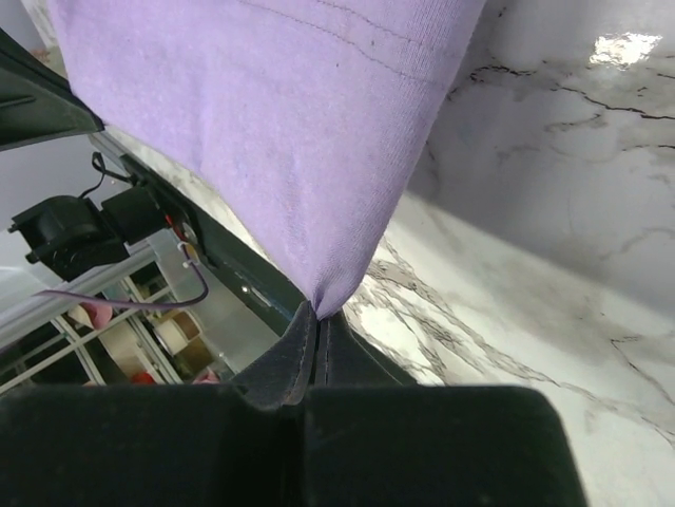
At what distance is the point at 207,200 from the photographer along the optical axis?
39.3cm

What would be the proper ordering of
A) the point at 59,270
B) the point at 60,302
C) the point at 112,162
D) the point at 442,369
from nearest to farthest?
the point at 442,369
the point at 59,270
the point at 112,162
the point at 60,302

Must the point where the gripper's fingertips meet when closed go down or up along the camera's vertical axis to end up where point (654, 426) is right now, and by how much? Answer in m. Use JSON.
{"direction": "down", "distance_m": 0.040}

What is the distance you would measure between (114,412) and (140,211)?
520 millimetres

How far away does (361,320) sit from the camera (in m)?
0.280

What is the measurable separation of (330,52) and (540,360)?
0.144m

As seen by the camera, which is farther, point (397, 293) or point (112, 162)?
point (112, 162)

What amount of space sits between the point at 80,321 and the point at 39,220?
230.3cm

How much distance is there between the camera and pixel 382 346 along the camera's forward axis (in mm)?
277

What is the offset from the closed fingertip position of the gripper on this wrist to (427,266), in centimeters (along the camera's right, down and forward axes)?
(4.6, -1.5, 4.3)

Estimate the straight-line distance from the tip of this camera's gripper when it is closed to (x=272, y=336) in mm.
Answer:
347

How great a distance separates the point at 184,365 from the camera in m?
2.521

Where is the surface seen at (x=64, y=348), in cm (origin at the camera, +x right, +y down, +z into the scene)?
(-166.8, 55.8, 247.9)

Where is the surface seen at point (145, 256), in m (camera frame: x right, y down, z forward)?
(-0.378, 0.001, 0.797)

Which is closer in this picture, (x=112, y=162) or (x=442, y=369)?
(x=442, y=369)

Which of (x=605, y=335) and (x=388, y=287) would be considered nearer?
(x=605, y=335)

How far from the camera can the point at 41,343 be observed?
8.174 ft

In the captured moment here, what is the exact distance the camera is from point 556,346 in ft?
0.520

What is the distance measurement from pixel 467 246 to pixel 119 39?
206 mm

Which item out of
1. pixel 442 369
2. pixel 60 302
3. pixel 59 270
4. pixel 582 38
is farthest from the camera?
pixel 60 302

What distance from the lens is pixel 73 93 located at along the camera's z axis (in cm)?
24.0

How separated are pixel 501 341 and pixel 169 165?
1.219ft

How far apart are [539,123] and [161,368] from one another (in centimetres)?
268.6

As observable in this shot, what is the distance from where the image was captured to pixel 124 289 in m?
2.367

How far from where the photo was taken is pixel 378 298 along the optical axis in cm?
24.5

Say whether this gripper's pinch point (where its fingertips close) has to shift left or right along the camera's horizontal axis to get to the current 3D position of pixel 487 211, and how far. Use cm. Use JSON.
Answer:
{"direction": "right", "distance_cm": 5.9}

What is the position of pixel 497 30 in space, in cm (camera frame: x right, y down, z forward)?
(4.3, -6.1, 11.1)
